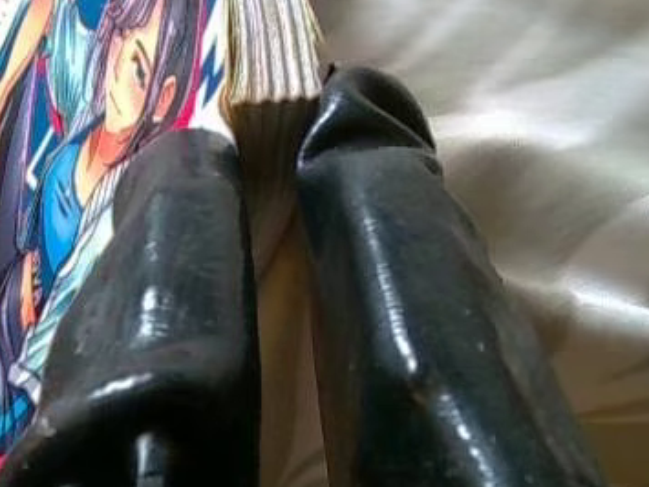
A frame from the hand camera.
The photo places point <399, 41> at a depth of 130 millimetres.
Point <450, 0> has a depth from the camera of 128 millimetres.
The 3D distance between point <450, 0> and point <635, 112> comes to 36 millimetres.
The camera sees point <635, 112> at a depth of 115 millimetres.
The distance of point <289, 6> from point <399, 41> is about 27 millimetres.
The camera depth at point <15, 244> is 165 millimetres.
